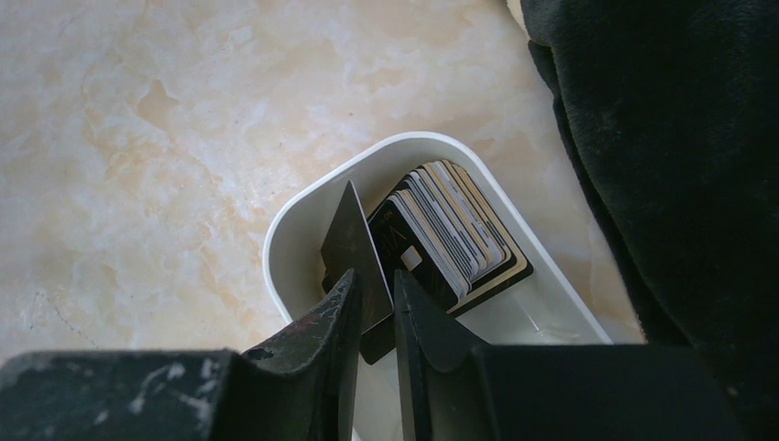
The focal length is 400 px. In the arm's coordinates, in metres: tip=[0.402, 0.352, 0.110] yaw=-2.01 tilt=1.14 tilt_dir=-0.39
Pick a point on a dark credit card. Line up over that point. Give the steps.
Dark credit card: at (354, 243)
Where the gripper would land: (380, 279)
Gap right in the image ≈ -0.013 m
Gap up in the image ≈ 0.018 m
Image right, in the arm's axes = (cos(yaw), sin(yaw)) = (cos(-2.01), sin(-2.01)) = (-0.425, -0.905)
Image up, in the arm's axes = (-sin(yaw), cos(yaw)) = (0.905, -0.425)
Move = gap right × image right + gap up × image up = -0.013 × (-0.425, -0.905) + 0.018 × (0.905, -0.425) = (0.022, 0.004) m
New position = tip + move = (0.402, 0.352) + (0.022, 0.004) = (0.424, 0.356) m
Distance to move = √(0.022² + 0.004²) = 0.022 m
Already lined up (within 0.02 m)? 0.022 ≥ 0.02, so no
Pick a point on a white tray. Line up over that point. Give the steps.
White tray: at (276, 231)
Where the gripper would land: (380, 279)
Gap right in the image ≈ -0.046 m
Gap up in the image ≈ 0.022 m
Image right, in the arm's axes = (cos(yaw), sin(yaw)) = (cos(-2.01), sin(-2.01)) = (-0.425, -0.905)
Image up, in the arm's axes = (-sin(yaw), cos(yaw)) = (0.905, -0.425)
Move = gap right × image right + gap up × image up = -0.046 × (-0.425, -0.905) + 0.022 × (0.905, -0.425) = (0.039, 0.032) m
New position = tip + move = (0.402, 0.352) + (0.039, 0.032) = (0.441, 0.384) m
Distance to move = √(0.039² + 0.032²) = 0.050 m
Already lined up (within 0.02 m)? 0.050 ≥ 0.02, so no
